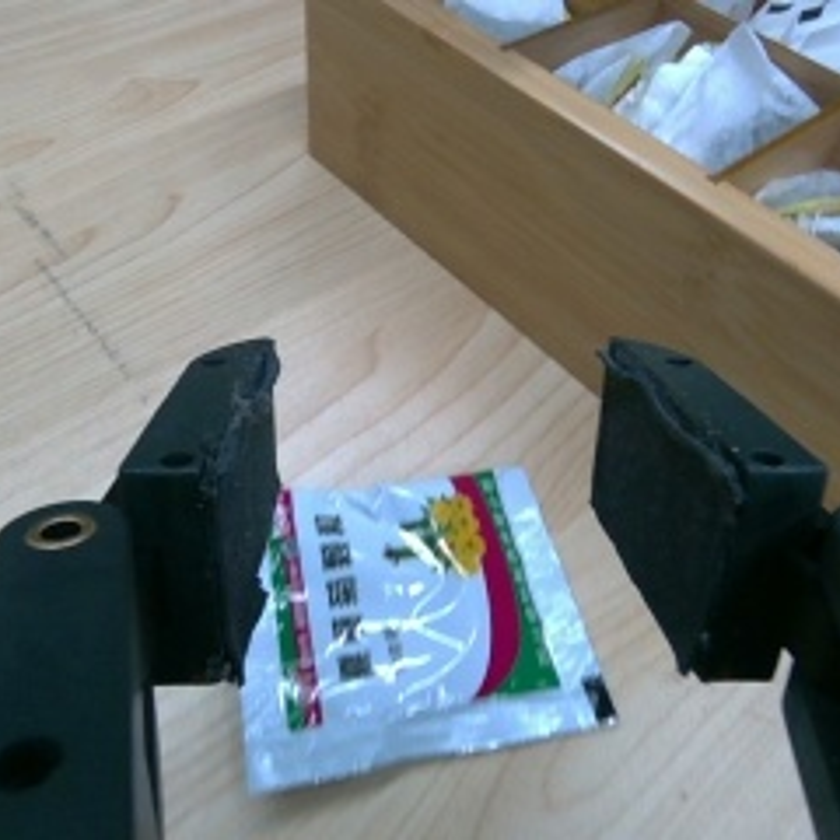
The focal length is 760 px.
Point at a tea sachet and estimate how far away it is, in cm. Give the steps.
Position in the image: (414, 624)
Opposite edges: (378, 484), (431, 755)
Size in the image = √((431 - 378)² + (755 - 484)²) = 276 px
Physical size ≈ 6.5 cm
Depth = focal length · physical size / size in the image = 760 · 6.5 / 276 = 17.9 cm
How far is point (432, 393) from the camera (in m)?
0.227
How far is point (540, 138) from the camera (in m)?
0.197
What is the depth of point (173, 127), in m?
0.300
